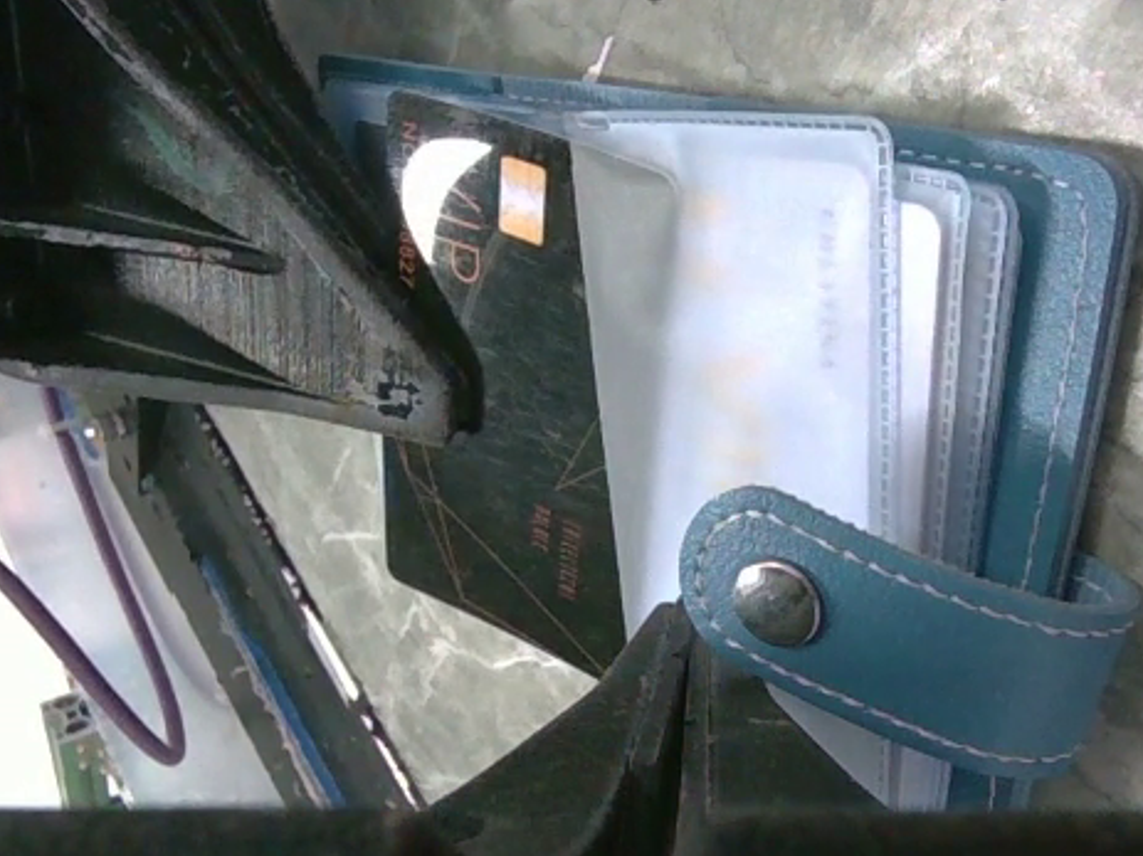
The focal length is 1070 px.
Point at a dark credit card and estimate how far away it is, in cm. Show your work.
Position in the image: (502, 524)
Edges: (461, 106), (509, 629)
Span in the image = √((509 − 461)² + (629 − 106)²) = 525 px
Physical span ≈ 8.8 cm
Depth = focal length × physical span / span in the image = 1070 × 8.8 / 525 = 17.9 cm
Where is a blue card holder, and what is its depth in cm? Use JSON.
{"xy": [959, 659], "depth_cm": 10.4}
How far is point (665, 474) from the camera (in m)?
0.15
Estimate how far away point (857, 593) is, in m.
0.11
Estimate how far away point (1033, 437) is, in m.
0.11
